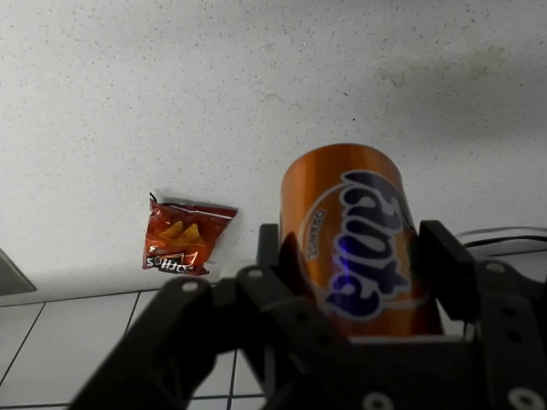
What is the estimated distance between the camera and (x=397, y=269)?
0.418 ft

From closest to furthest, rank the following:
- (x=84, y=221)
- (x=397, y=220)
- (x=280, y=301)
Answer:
(x=280, y=301)
(x=397, y=220)
(x=84, y=221)

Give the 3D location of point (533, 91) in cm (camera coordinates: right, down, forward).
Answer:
(29.1, -12.7, 46.9)

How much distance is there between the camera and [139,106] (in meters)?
0.515

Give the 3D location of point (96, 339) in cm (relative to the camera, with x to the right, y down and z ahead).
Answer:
(-29.6, 22.5, 70.0)

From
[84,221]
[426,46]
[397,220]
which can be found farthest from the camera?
[84,221]

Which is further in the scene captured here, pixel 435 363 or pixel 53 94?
pixel 53 94

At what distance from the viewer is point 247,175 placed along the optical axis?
577 mm

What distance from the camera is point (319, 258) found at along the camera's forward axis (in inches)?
5.14

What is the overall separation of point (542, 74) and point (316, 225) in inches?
17.57

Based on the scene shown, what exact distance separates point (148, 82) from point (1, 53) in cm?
16.8

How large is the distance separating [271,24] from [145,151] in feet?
0.785

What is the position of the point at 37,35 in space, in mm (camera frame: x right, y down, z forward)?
(-262, -188, 464)

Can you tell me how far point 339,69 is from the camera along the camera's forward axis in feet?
1.534

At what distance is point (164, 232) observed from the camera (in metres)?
0.597

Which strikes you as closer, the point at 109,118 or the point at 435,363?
the point at 435,363

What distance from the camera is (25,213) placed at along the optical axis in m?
0.658

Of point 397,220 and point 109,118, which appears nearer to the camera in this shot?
point 397,220

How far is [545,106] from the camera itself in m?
0.480

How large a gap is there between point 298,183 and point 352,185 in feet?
0.079

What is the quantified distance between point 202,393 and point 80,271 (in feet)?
1.073

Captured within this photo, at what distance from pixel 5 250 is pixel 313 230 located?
0.758 meters

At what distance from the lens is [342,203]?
14.2 centimetres
